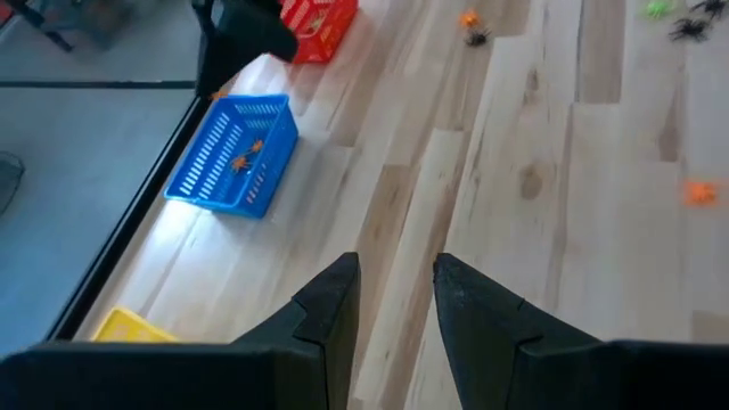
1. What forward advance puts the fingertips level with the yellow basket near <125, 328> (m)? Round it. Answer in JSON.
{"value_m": 0.21}
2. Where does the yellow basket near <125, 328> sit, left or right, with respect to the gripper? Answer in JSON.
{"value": "left"}
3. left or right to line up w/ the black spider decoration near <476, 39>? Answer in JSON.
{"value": "right"}
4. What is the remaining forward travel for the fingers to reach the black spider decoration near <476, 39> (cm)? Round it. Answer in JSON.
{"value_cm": 40}
